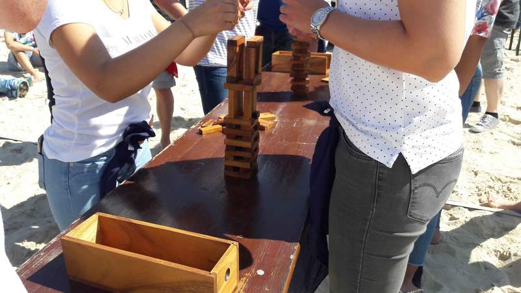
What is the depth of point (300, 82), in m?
2.299
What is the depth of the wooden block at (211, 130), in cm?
182.6
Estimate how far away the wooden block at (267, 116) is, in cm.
195.6
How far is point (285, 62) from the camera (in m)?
2.666
